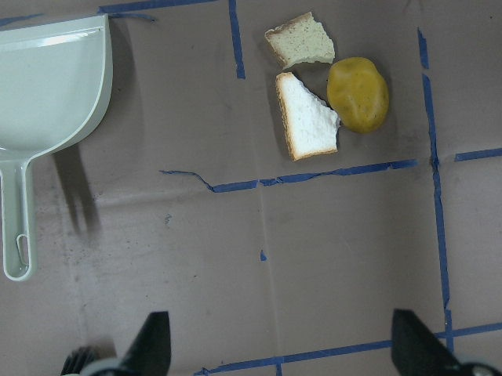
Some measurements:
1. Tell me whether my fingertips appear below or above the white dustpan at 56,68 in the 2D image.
In the 2D image, the fingertips are below the white dustpan at 56,68.
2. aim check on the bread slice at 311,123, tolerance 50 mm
No
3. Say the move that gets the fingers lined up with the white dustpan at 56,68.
The move is 254 mm left and 172 mm up.
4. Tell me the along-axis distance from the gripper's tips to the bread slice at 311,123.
About 307 mm along the axis.
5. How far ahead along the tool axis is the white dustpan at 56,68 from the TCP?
It's 308 mm.
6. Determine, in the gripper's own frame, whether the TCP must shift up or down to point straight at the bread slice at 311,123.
To aim directly at the bread slice at 311,123, the end effector must shift, in its own frame, up.
